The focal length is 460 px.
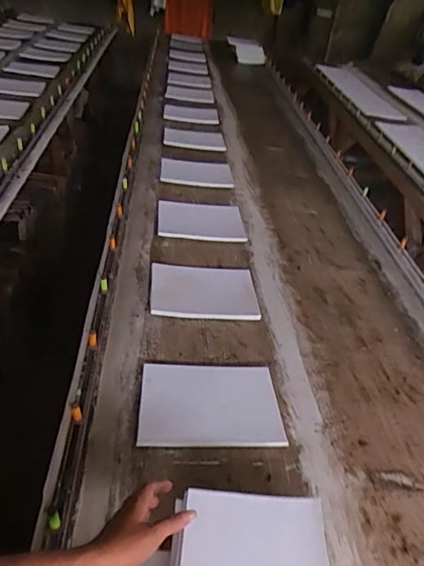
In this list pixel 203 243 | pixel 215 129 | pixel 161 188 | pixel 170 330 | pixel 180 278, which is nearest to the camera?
pixel 170 330

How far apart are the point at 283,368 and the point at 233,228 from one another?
54.2 cm

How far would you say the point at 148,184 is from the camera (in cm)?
153.5

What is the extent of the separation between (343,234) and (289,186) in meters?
0.33

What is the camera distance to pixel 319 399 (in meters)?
0.93

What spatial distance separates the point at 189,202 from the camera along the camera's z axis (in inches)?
59.29

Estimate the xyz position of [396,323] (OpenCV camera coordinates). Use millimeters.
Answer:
(467, 101, 1147)

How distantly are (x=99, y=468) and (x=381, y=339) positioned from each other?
0.71 m

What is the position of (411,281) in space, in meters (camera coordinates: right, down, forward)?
(0.568, -0.004, 1.297)

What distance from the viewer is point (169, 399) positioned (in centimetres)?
87.8

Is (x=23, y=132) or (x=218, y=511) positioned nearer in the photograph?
(x=218, y=511)

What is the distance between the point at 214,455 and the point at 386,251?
90.0 centimetres

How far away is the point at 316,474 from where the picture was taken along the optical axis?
0.79m

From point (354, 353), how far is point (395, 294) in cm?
29.2

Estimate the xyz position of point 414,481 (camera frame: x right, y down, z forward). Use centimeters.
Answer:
(36.1, 35.3, 79.8)

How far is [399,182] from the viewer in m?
2.06

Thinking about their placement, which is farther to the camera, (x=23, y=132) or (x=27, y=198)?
(x=27, y=198)

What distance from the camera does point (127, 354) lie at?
0.96m

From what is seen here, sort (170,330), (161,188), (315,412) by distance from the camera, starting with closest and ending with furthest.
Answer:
(315,412), (170,330), (161,188)

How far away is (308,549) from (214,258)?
812 mm

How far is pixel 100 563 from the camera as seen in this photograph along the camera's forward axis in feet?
1.62

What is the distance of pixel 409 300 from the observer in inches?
48.38

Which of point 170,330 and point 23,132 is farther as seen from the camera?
point 23,132
